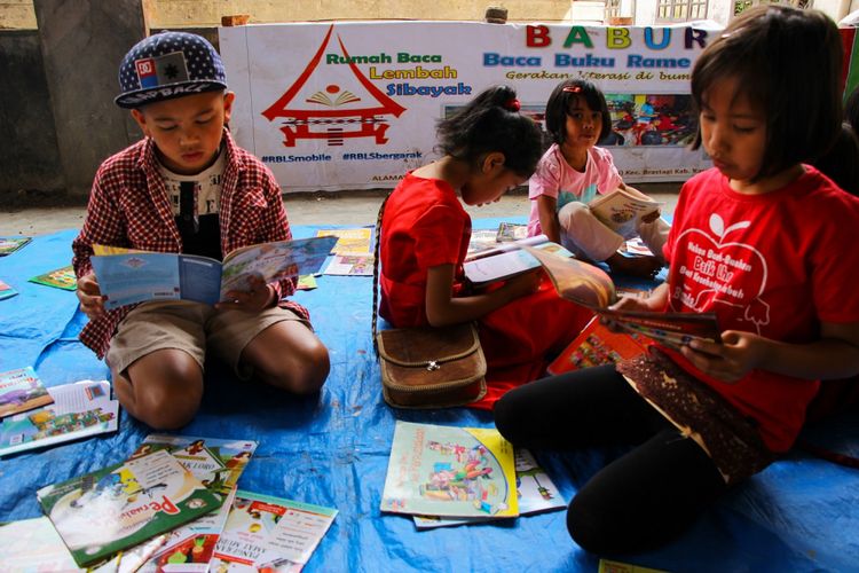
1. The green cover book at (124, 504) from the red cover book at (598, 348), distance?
0.93 m
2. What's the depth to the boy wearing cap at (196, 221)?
1.52 m
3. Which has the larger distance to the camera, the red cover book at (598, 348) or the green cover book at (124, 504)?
The red cover book
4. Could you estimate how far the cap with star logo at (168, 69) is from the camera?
1.34 m
